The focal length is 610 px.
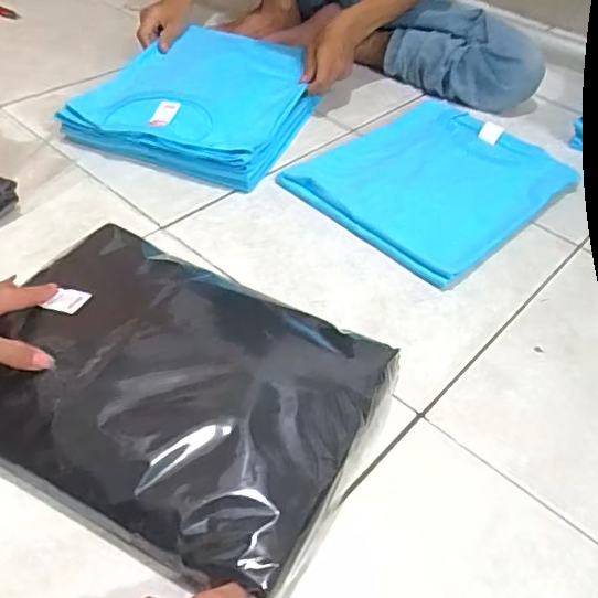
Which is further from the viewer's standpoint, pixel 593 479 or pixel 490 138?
pixel 490 138

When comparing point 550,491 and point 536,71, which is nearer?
point 550,491

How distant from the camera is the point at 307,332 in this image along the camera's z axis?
0.59m

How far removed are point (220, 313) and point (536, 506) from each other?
0.33 meters

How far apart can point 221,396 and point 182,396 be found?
3.4 centimetres

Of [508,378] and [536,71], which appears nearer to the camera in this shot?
[508,378]

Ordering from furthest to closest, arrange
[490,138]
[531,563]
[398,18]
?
[398,18] → [490,138] → [531,563]

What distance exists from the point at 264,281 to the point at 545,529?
38.3cm

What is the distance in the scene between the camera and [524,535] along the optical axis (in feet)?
1.70

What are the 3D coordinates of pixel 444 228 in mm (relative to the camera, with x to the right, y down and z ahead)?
(184, -89, 776)

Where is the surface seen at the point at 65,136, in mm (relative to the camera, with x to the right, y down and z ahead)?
(-326, -227, 856)

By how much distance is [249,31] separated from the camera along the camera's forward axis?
3.666 feet

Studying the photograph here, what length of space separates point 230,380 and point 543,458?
29.8 centimetres

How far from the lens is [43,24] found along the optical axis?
1.21 metres

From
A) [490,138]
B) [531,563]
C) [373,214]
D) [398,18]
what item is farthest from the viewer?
[398,18]

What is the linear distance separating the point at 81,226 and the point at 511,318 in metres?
0.53

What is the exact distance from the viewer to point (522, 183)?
33.55 inches

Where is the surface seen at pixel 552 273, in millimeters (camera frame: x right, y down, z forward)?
(309, -32, 748)

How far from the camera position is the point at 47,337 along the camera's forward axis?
1.837 feet

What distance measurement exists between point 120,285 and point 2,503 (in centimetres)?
21.9

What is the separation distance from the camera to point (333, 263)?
74.1cm

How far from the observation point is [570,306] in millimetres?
709

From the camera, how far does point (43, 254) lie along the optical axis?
0.72 m
